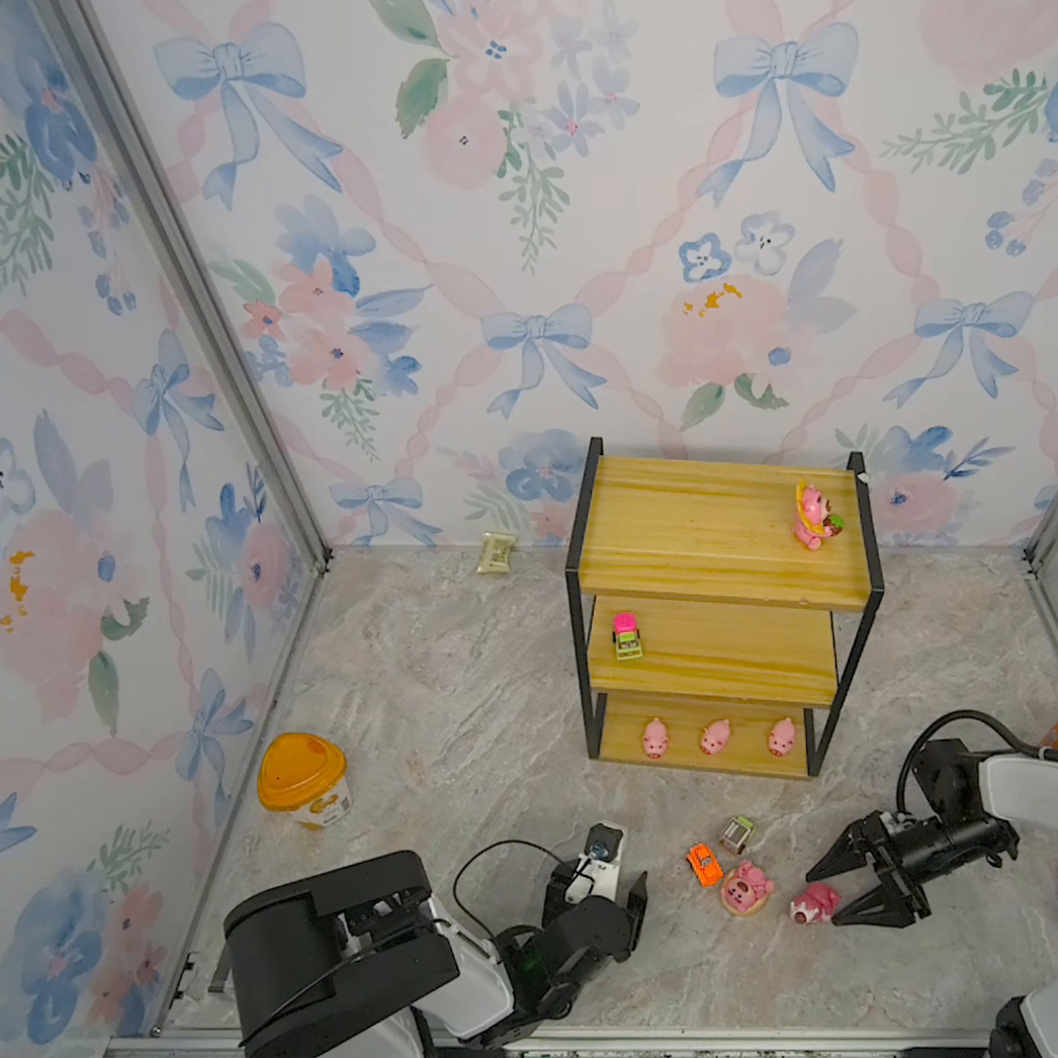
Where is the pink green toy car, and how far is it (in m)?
(627, 635), 0.860 m
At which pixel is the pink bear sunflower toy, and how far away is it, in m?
(815, 522), 0.724 m
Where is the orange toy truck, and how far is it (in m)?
(708, 871), 0.881 m
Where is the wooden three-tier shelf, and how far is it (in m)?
(721, 607), 0.720 m
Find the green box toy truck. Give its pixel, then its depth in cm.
(740, 828), 89.9 cm
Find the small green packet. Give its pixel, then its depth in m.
(496, 558), 1.200 m
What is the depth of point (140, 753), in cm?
82.7
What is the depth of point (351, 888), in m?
0.496
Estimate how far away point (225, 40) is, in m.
0.740
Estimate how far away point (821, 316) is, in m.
0.957
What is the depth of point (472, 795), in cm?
96.3
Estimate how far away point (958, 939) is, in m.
0.846
